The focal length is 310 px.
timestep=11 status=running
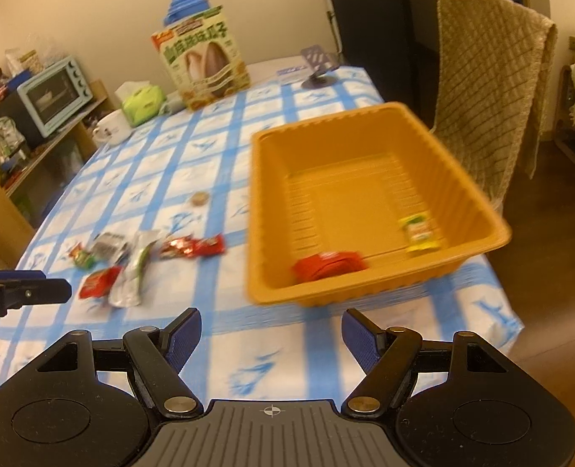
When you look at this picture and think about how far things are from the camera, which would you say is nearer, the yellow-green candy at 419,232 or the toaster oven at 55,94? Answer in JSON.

{"value": "yellow-green candy"}

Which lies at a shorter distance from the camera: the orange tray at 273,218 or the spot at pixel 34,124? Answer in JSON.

{"value": "orange tray at 273,218"}

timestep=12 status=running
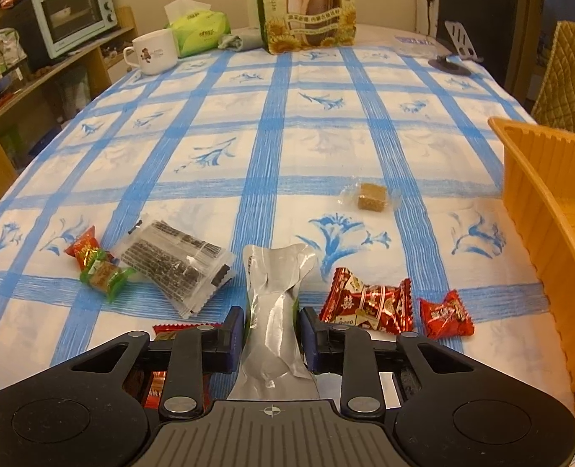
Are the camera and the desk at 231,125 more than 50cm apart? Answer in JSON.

{"value": false}

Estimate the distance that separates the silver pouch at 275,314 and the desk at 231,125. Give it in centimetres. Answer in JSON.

{"value_cm": 27.1}

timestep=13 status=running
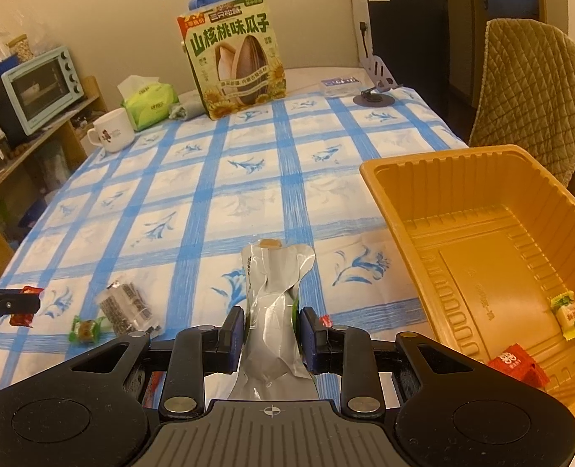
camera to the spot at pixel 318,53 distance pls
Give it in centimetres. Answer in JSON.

{"value_cm": 117.6}

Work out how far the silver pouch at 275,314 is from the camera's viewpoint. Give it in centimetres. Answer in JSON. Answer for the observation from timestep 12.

{"value_cm": 13.3}

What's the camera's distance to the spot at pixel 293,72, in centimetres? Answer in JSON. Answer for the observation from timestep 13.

{"value_cm": 84.7}

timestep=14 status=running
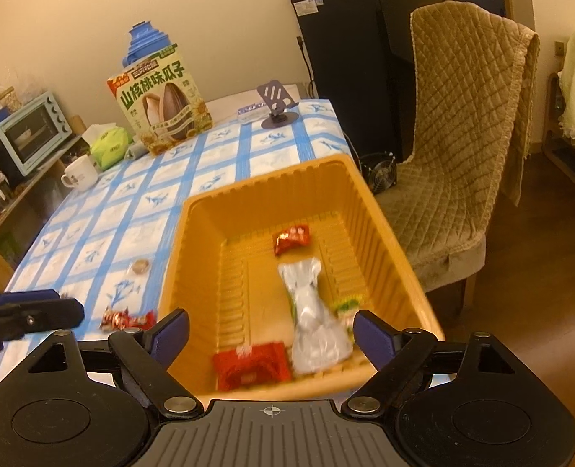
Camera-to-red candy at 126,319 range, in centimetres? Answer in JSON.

{"value_cm": 33.7}

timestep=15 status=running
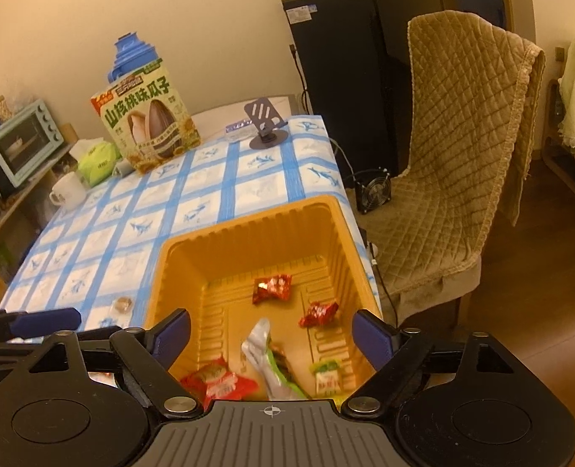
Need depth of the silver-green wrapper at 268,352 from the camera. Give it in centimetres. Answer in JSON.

{"value_cm": 27.4}

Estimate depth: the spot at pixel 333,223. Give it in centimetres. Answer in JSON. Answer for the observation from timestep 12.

{"value_cm": 23.0}

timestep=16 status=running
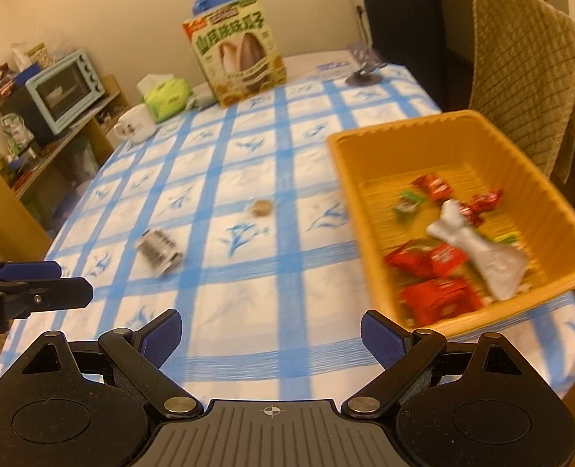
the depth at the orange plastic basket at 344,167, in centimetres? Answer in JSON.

{"value_cm": 32.0}

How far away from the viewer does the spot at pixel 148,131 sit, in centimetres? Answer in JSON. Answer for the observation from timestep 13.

{"value_cm": 68.7}

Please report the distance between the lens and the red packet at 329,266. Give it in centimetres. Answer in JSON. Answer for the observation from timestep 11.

{"value_cm": 27.9}

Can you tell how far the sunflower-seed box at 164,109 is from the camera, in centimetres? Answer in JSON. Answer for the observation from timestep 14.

{"value_cm": 69.7}

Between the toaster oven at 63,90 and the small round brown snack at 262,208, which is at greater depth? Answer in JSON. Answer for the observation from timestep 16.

{"value": "toaster oven"}

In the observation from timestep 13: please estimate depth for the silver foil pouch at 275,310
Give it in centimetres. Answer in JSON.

{"value_cm": 13.4}

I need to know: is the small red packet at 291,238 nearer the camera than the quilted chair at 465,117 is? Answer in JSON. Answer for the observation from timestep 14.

{"value": true}

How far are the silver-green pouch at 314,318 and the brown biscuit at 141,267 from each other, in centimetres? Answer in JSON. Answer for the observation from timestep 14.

{"value_cm": 27.5}

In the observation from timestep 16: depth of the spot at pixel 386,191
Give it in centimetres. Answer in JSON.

{"value_cm": 37.5}

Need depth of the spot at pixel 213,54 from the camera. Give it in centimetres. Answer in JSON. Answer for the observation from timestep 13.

{"value_cm": 55.0}

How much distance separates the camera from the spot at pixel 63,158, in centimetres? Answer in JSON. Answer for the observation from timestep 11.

{"value_cm": 127.8}

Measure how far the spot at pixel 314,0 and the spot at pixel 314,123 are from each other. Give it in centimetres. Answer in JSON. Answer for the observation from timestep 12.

{"value_cm": 34.7}

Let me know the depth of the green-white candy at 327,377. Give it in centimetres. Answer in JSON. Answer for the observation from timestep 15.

{"value_cm": 25.4}

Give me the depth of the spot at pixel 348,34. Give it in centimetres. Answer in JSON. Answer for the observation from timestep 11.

{"value_cm": 96.3}

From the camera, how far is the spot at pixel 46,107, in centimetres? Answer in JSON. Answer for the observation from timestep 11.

{"value_cm": 106.4}

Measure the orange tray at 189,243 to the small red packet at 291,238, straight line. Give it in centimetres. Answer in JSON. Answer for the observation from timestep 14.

{"value_cm": 11.7}

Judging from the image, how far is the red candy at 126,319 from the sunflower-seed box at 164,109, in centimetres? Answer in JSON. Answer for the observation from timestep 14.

{"value_cm": 56.3}

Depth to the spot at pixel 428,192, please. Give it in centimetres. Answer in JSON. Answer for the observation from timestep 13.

{"value_cm": 30.3}

